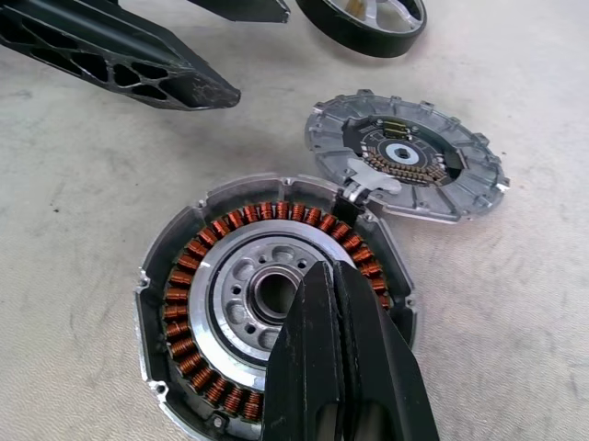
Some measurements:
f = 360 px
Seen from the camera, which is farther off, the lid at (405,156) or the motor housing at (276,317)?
lid
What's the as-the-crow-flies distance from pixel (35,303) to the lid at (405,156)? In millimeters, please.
163
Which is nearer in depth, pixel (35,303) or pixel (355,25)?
pixel (35,303)
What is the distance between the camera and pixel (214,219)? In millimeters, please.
136
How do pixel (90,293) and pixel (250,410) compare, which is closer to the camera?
pixel (250,410)
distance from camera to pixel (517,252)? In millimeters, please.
157
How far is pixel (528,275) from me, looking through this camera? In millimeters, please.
151
